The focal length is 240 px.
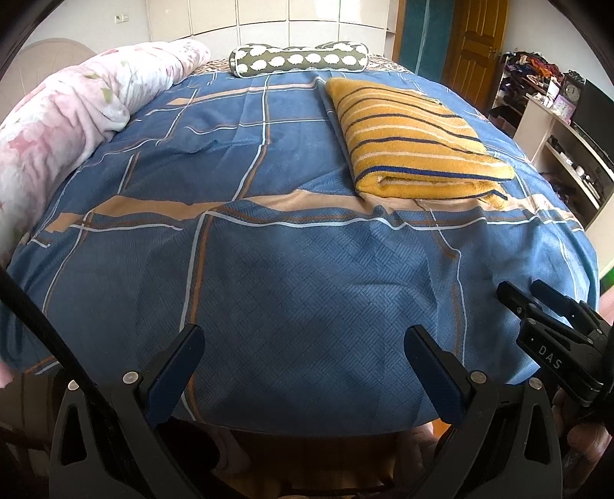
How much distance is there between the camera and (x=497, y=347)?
0.132 metres

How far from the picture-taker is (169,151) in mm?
248

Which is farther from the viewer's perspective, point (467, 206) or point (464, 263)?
point (467, 206)

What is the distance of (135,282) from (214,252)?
0.071 metres

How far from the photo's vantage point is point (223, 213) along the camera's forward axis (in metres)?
0.173

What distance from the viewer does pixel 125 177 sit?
224 mm

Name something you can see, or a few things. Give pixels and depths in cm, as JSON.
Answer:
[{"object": "blue patterned bed cover", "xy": [299, 292], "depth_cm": 14.7}]

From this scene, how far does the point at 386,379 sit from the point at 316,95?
474mm

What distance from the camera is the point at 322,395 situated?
4.85 inches

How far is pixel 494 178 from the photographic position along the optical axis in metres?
0.189

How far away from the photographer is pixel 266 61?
47.5 centimetres

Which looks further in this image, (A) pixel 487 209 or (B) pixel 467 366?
(A) pixel 487 209

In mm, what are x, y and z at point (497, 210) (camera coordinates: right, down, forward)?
(227, -57, 207)

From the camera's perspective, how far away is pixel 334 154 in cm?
24.9

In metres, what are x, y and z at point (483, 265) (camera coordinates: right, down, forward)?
(0.157, 0.006, 0.165)

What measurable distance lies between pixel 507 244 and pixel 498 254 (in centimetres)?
2.8

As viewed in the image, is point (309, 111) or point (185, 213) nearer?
point (185, 213)

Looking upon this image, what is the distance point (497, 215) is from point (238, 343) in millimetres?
289
